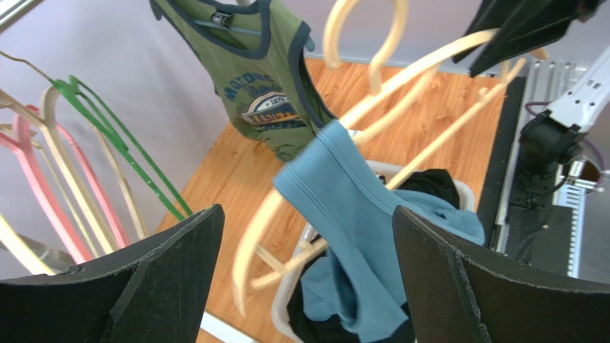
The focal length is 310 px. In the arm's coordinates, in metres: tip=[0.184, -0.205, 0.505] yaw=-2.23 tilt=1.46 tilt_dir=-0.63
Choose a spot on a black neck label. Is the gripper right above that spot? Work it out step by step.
Black neck label: pixel (221, 17)
Spot straight below the gripper: (387, 333)
Offset right in the image ≈ -0.172 m
Offset up in the image ≈ 0.403 m
Image right, in the arm's axes = (cos(yaw), sin(yaw)) = (cos(-2.23), sin(-2.23)) = (-0.612, -0.790)
Image up, in the arm's axes = (-sin(yaw), cos(yaw)) = (0.790, -0.612)
Move = offset right * image right + offset up * image up = -0.172 * (-0.612, -0.790) + 0.403 * (0.790, -0.612) = (0.424, -0.111) m
Target = tip + move = (0.184, -0.205) + (0.424, -0.111) = (0.608, -0.316) m
Length of the move = sqrt(0.424^2 + (-0.111)^2) = 0.438 m
Lined up (within 0.02 m)? 0.438 >= 0.02, so no
